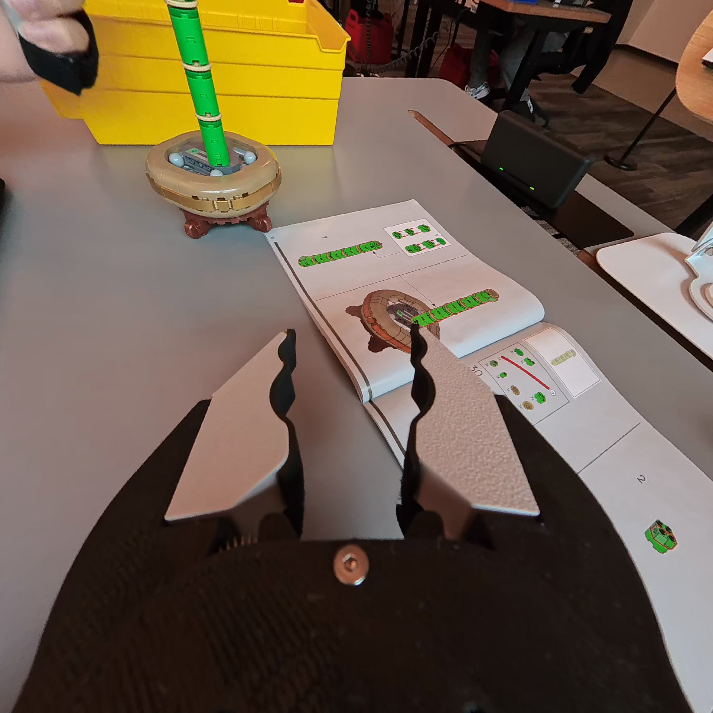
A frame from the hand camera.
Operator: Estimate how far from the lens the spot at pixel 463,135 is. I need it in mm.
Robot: About 465 mm
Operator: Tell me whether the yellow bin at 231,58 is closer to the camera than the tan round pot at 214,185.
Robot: No
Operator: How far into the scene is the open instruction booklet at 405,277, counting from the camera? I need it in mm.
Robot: About 264 mm
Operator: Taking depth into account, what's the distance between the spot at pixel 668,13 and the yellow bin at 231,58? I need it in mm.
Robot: About 7676 mm
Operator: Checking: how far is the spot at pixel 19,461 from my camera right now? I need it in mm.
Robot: About 154 mm
